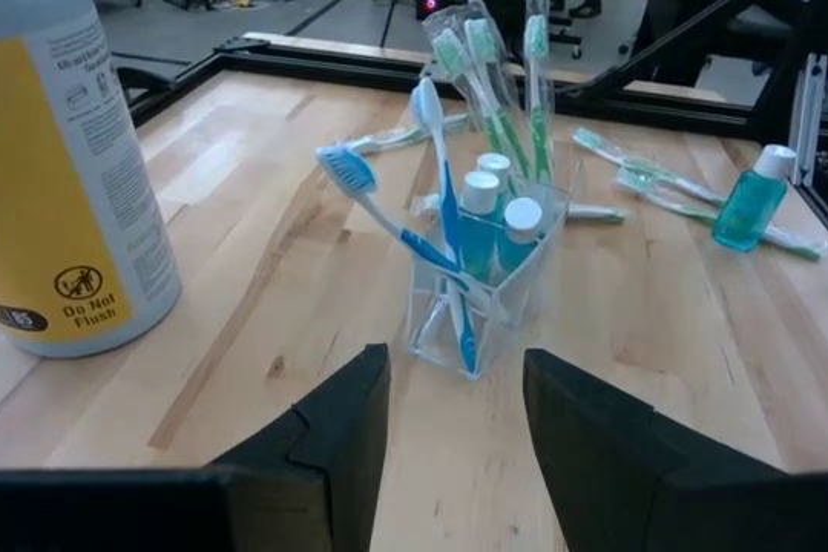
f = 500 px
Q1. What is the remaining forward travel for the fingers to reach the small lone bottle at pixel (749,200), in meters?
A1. ~0.321 meters

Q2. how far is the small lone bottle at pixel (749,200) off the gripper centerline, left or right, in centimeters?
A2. 27.4 centimeters right

